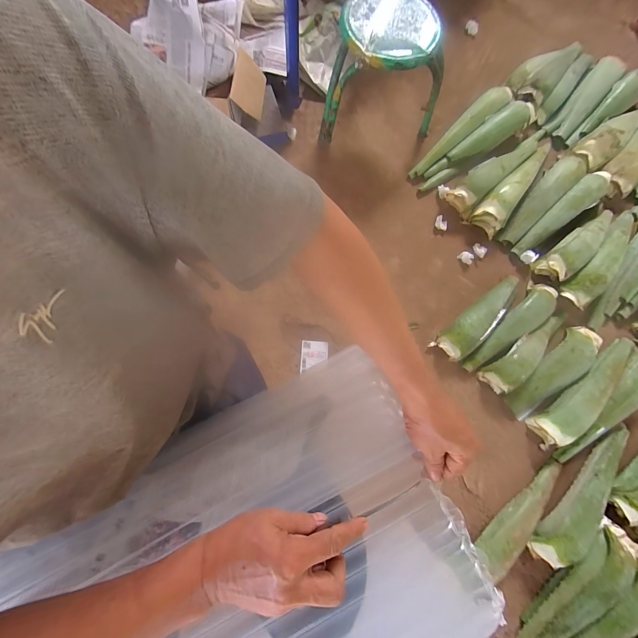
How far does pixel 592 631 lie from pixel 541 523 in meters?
0.259

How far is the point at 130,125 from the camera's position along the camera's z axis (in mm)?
139

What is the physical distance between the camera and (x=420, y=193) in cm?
99.9

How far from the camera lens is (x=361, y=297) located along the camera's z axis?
0.283 meters

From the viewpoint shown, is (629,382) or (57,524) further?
(629,382)

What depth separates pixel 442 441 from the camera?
1.031 feet

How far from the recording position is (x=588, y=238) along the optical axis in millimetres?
885

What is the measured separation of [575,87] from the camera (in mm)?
1090

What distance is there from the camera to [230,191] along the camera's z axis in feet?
0.633

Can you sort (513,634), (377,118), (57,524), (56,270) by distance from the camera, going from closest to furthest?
(56,270) < (57,524) < (513,634) < (377,118)

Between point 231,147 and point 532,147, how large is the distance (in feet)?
4.182

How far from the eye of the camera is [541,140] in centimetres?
106.8

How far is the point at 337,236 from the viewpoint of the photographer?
0.264 meters

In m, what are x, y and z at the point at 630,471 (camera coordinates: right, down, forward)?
(0.879, 0.431, 0.827)

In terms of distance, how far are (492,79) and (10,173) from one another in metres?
1.568

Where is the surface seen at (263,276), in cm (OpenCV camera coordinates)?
(-5.0, -3.9, 26.5)

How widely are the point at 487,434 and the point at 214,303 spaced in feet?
2.879

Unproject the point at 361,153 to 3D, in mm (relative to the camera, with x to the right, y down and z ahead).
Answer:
(154, -594, 1051)

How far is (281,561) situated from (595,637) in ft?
3.345

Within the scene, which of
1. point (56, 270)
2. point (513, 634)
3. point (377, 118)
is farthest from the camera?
point (377, 118)

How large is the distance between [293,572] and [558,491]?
0.915m

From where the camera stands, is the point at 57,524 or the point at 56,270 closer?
the point at 56,270

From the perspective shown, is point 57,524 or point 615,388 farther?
point 615,388
